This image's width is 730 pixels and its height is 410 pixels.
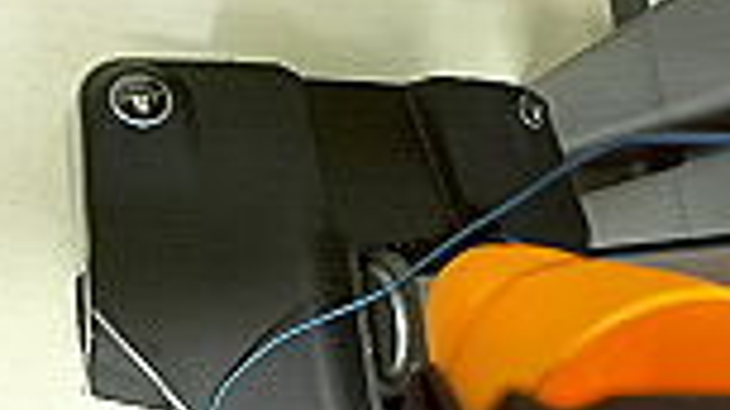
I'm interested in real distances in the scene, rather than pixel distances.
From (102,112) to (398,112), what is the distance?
35.6cm

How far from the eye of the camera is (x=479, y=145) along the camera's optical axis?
23.61 inches

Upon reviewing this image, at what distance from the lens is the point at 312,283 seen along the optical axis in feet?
1.396

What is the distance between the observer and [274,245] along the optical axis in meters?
0.427

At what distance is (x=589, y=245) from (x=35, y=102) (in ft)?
2.727

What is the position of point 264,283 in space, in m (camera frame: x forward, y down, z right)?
(0.413, 0.075, -0.095)

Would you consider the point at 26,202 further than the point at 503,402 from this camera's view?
Yes

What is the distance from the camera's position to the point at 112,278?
1.214ft

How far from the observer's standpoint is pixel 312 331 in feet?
1.347

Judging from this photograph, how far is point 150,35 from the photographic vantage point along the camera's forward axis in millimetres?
717

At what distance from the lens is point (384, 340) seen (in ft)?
1.269

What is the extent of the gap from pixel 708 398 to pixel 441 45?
100.2cm

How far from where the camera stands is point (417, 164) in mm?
585

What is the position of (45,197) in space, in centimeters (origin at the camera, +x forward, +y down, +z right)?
(61.4, -1.0, -44.7)

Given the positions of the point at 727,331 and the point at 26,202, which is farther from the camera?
the point at 26,202

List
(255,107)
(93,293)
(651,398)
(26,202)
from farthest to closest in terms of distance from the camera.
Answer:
(26,202), (255,107), (93,293), (651,398)

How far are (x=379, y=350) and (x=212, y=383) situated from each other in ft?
0.477
